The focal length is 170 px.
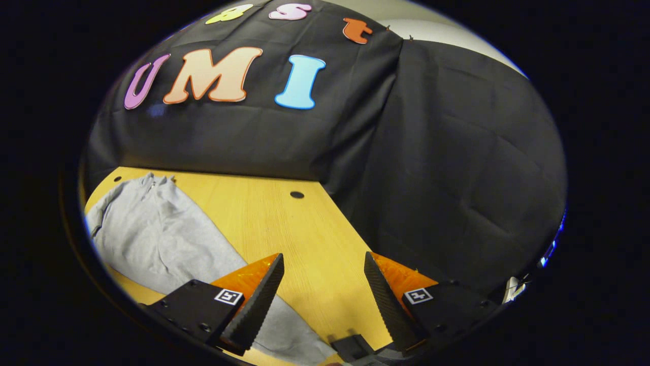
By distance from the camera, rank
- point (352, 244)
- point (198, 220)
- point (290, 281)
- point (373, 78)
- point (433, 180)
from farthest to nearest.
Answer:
point (373, 78)
point (433, 180)
point (352, 244)
point (198, 220)
point (290, 281)

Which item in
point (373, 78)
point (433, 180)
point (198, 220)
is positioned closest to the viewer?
point (198, 220)

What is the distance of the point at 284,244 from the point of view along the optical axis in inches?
13.85

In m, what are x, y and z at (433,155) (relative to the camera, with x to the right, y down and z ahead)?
(0.445, -0.148, 0.558)

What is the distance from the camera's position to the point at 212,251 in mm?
245

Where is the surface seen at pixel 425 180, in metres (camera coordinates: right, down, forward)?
(0.410, -0.033, 0.583)

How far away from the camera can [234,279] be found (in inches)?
3.33

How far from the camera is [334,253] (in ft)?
1.18

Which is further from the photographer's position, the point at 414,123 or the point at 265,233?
the point at 414,123

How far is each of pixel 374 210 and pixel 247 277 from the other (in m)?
0.73

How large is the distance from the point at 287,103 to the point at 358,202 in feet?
2.08

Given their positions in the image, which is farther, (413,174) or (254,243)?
(413,174)

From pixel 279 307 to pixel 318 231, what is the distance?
0.26 m

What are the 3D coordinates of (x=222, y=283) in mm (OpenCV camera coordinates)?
(-69, 73, 74)

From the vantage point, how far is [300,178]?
733 mm

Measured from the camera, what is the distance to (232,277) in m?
0.09

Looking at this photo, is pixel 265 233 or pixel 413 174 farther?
pixel 413 174

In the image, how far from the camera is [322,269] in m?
0.31

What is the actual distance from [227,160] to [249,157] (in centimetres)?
9.7

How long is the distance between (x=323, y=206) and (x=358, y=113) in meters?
0.53

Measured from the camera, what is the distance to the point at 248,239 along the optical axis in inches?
13.19

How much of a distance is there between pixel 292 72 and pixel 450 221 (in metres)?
0.93

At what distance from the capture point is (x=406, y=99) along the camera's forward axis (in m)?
0.65
